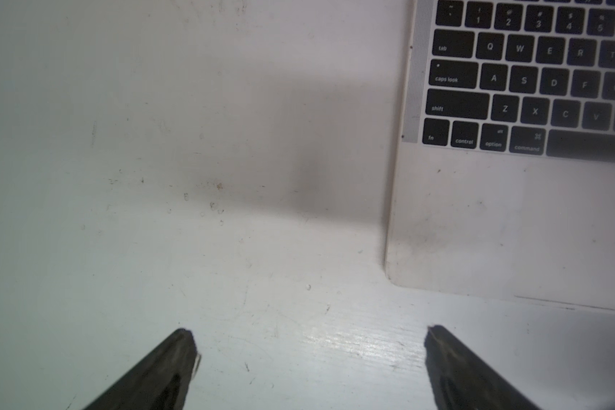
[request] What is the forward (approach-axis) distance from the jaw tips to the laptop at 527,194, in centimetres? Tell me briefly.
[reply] About 8.3cm, forward only.
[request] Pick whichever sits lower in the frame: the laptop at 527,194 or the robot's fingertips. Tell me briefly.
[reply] The robot's fingertips are lower in the frame.
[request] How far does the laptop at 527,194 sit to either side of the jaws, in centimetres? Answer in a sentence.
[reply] I'd say 14.3cm to the right.
